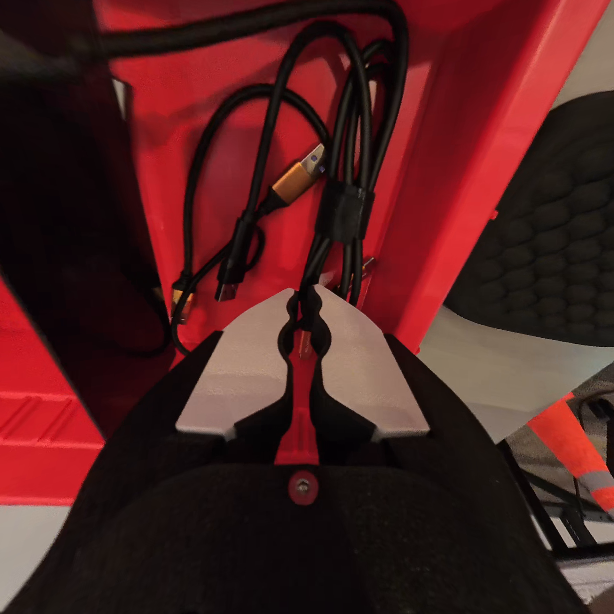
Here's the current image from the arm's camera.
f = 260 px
deeper object, point [46, 594] vs point [291, 238]: Point [291, 238].
the red bin at [432, 166] depth value: 10.7 centimeters.
the orange USB-A plug at [295, 181] z-depth: 12.5 centimeters.
less depth (point [321, 69] vs point [42, 440]): Point [321, 69].
